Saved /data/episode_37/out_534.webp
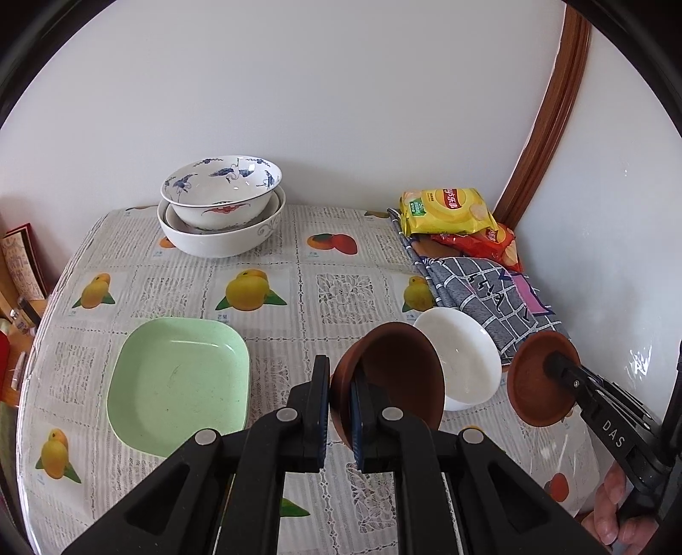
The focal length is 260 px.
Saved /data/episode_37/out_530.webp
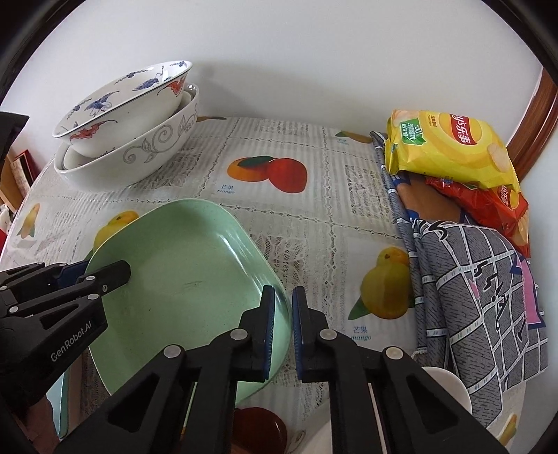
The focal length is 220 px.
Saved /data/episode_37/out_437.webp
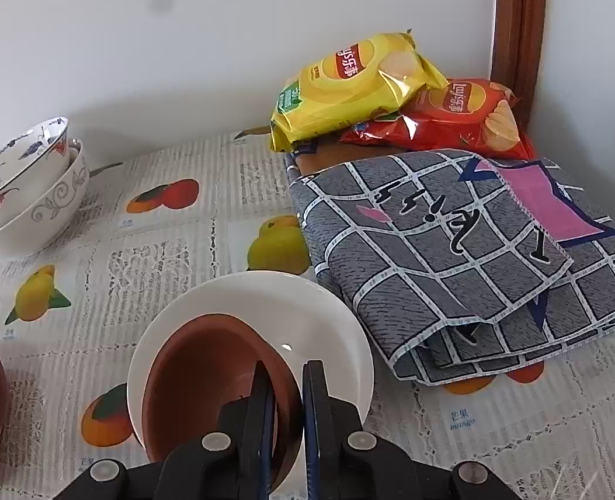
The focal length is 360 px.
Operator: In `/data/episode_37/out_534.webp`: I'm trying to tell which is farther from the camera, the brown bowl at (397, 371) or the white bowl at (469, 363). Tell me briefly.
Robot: Probably the white bowl.
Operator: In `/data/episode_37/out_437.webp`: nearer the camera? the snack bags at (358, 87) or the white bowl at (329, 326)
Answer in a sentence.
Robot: The white bowl is nearer the lens.
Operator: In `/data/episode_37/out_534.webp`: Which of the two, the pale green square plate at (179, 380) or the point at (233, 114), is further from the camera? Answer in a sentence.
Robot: I think the point at (233, 114).
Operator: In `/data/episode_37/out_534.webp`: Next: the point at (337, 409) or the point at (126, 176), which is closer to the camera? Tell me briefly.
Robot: The point at (337, 409), by the look of it.
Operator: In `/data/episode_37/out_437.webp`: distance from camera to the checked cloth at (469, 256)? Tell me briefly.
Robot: 9.3 in.
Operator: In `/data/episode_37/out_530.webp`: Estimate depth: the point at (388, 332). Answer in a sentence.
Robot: Its depth is about 5.7 in.
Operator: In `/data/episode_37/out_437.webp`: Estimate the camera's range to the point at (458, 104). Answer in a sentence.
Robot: It's 13.0 in away.
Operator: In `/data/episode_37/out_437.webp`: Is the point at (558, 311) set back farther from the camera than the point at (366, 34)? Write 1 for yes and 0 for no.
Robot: 0
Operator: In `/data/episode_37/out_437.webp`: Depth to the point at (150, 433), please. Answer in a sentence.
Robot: The camera is 4.0 in from the point at (150, 433).
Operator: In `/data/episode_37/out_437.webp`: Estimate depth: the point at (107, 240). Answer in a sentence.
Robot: That's 12.5 in.
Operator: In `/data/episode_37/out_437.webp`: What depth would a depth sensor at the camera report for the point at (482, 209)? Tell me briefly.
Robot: Maybe 10.2 in.
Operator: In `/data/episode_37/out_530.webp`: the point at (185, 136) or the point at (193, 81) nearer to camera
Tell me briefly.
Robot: Should be the point at (185, 136).
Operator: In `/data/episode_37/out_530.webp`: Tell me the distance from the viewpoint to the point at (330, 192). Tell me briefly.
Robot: Depth: 8.3 in.
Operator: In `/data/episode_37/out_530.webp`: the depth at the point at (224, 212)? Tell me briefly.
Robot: 5.8 in, roughly.
